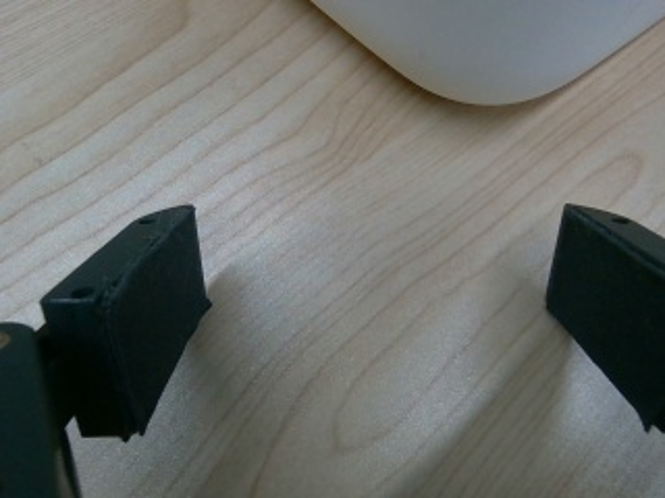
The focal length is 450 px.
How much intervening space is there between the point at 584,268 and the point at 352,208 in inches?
2.12

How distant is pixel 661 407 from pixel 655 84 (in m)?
0.107

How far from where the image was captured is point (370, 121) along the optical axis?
123 mm

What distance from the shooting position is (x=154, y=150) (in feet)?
0.393

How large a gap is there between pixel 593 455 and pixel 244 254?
0.281ft

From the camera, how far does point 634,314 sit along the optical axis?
0.068 m

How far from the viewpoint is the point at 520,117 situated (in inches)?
4.85

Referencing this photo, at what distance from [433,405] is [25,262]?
0.098m

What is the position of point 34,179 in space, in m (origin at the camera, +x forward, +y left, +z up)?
(0.117, 0.076, 0.018)

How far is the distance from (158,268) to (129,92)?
0.076 meters

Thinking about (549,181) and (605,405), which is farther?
(549,181)

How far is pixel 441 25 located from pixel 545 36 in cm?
2.2

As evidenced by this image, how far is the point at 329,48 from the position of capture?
0.134 m

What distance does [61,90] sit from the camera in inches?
5.06

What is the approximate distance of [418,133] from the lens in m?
0.121

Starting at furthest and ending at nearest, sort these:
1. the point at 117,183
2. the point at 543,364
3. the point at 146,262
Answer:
the point at 117,183, the point at 543,364, the point at 146,262

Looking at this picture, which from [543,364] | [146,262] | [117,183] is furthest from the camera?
[117,183]

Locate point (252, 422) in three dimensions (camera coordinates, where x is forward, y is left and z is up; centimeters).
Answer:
(9.2, 1.6, -3.5)

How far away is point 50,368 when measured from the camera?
0.063 meters

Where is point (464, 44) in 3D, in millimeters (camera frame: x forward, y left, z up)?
(99, -30, 46)

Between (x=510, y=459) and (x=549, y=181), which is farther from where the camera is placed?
(x=549, y=181)

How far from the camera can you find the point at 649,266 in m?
0.064
